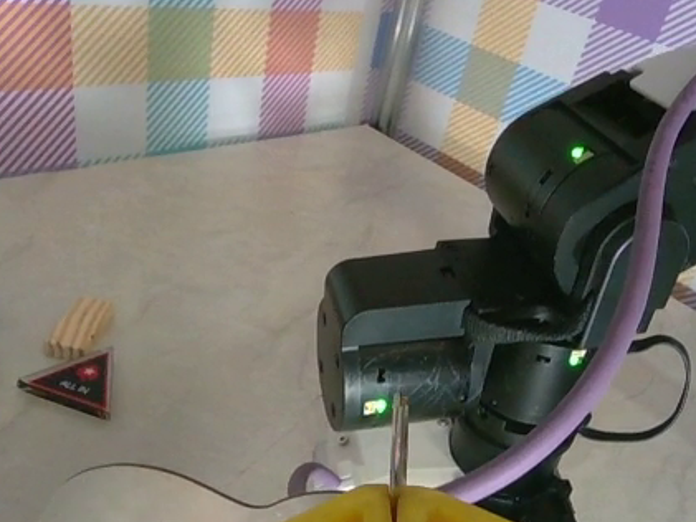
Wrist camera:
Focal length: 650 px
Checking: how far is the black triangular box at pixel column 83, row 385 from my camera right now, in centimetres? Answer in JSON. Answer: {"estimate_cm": 45.3}
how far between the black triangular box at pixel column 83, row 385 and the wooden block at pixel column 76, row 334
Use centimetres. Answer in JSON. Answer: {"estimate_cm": 5.0}
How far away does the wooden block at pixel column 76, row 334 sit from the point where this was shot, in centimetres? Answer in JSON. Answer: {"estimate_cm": 48.5}
